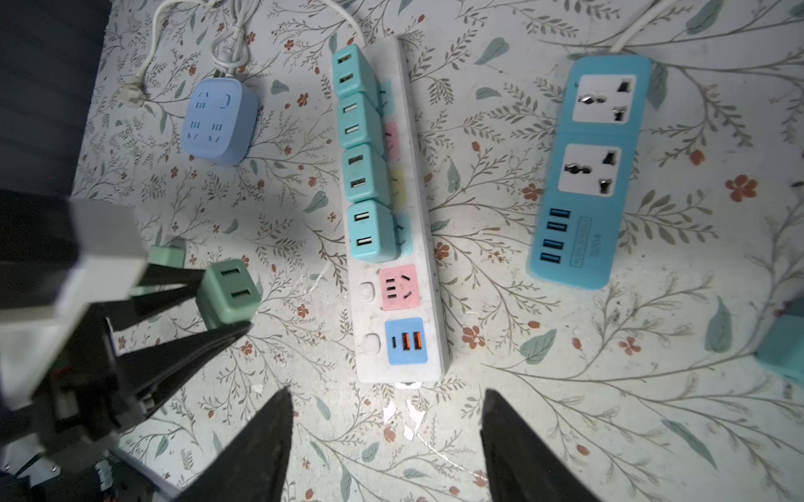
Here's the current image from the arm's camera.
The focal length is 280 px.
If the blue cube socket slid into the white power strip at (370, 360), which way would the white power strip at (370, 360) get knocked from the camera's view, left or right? right
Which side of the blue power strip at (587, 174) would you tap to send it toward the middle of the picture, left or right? right
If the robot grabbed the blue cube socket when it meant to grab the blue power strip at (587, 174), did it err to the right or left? left
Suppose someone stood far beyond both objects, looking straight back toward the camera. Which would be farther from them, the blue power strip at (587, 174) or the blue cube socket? the blue power strip
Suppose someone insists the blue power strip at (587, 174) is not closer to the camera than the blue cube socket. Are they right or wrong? wrong
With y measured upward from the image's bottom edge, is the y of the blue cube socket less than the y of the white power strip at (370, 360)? no
